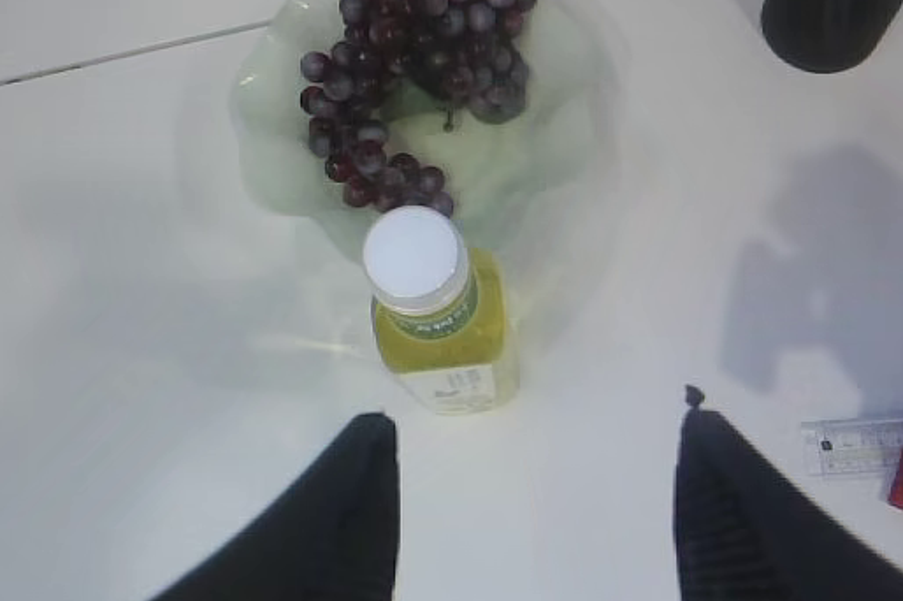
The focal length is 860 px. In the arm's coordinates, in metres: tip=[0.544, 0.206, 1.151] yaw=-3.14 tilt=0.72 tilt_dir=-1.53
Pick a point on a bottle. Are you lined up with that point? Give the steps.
Bottle: at (440, 324)
Spot straight below the gripper: (549, 546)
Error right in the picture ~ -0.045 m
Error up in the picture ~ 0.083 m
Picture right, in the arm's axes = (cos(yaw), sin(yaw)) = (cos(-3.14), sin(-3.14)) = (-1.000, -0.002)
Picture up, in the arm's axes = (-sin(yaw), cos(yaw)) = (0.002, -1.000)
Move = error right * picture right + error up * picture up = -0.045 * (-1.000, -0.002) + 0.083 * (0.002, -1.000) = (0.045, -0.083) m
New position = tip + move = (0.544, 0.206) + (0.045, -0.083) = (0.589, 0.123) m
Distance to move = sqrt(0.045**2 + (-0.083)**2) = 0.094 m
Lined up (within 0.02 m)? 0.094 >= 0.02, so no
